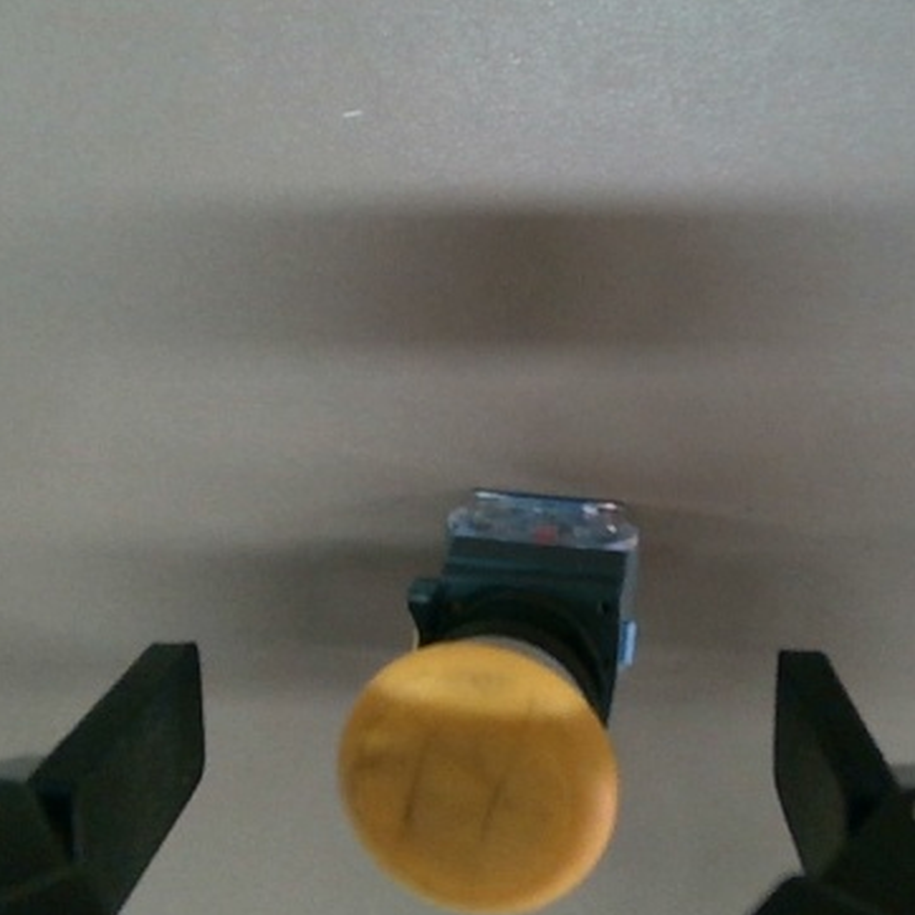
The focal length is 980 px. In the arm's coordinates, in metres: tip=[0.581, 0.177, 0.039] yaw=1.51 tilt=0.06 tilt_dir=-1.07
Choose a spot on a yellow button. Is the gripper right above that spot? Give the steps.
Yellow button: at (478, 772)
Where the gripper would land: (498, 675)
Offset right in the picture ~ 0.002 m
Offset up in the picture ~ 0.005 m (measured parallel to the ground, though from here the point appears below the landing spot)
Picture right, in the arm's axes = (cos(yaw), sin(yaw)) = (cos(1.51), sin(1.51)) = (0.061, 0.998)
Picture up, in the arm's axes = (-sin(yaw), cos(yaw)) = (-0.998, 0.061)
Move = offset right * picture right + offset up * picture up = 0.002 * (0.061, 0.998) + 0.005 * (-0.998, 0.061) = (-0.005, 0.002) m
Target = tip + move = (0.581, 0.177) + (-0.005, 0.002) = (0.576, 0.179) m
Distance to move = sqrt((-0.005)**2 + 0.002**2) = 0.005 m
Lined up (within 0.02 m)? 0.005 < 0.02, so yes
